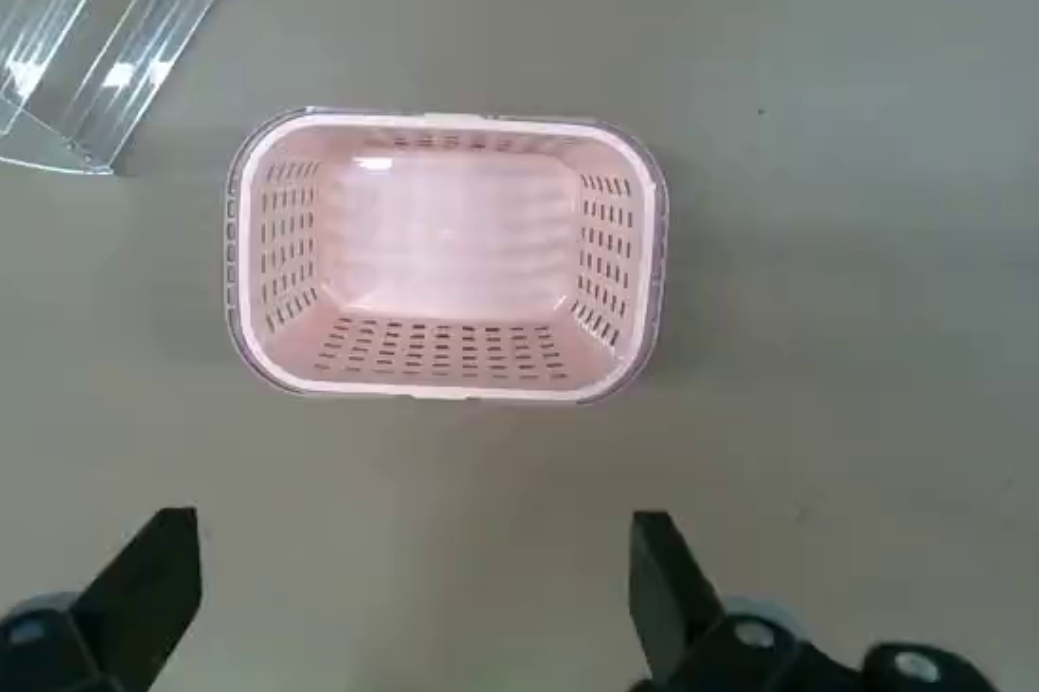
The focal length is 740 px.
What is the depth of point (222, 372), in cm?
69.7
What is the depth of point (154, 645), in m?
0.122
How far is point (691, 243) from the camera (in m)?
0.680
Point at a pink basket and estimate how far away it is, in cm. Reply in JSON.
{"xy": [448, 224], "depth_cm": 66.9}
